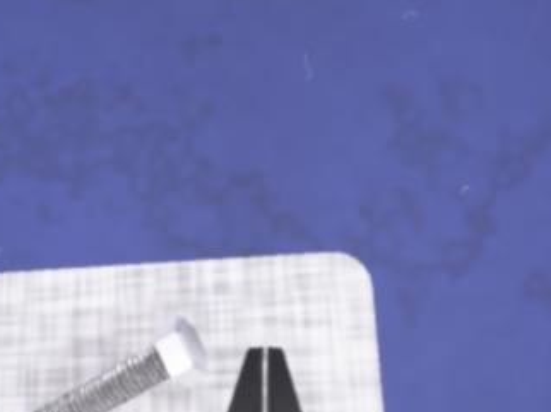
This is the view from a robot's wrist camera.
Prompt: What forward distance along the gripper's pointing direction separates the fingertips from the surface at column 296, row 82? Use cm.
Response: 6 cm.

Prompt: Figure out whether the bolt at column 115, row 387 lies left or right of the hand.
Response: Left.

